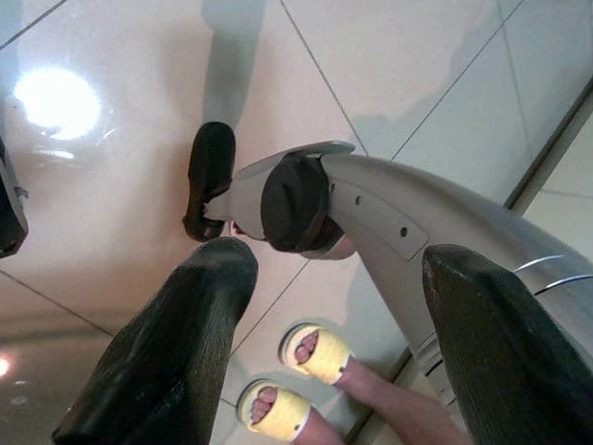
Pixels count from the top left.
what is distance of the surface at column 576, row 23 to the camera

1.123 meters

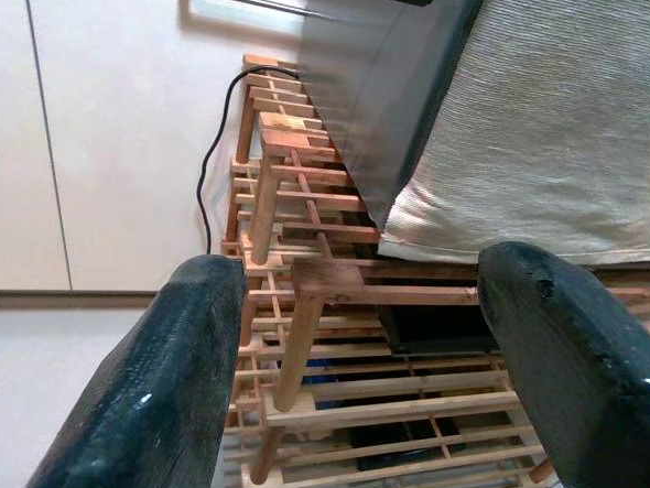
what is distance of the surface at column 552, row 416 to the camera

0.076 meters

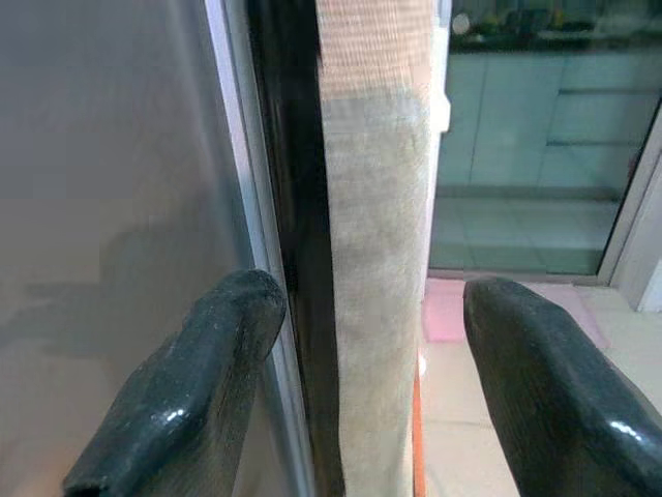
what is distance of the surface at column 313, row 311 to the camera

0.110 meters

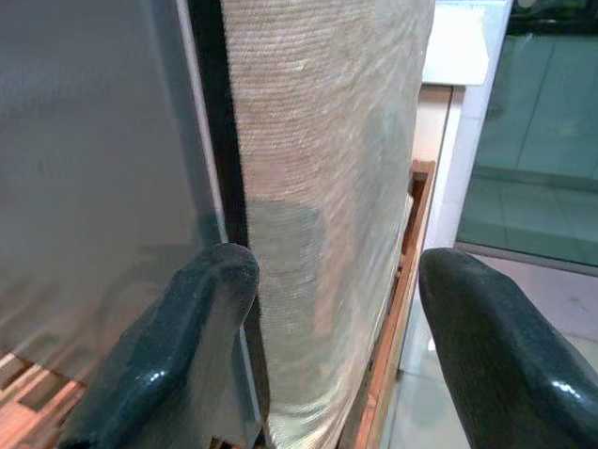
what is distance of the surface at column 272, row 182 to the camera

0.119 meters

